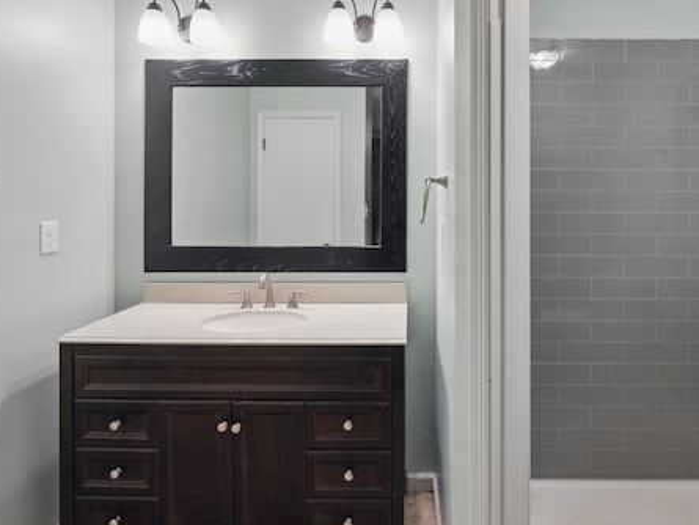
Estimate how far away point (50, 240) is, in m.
1.75
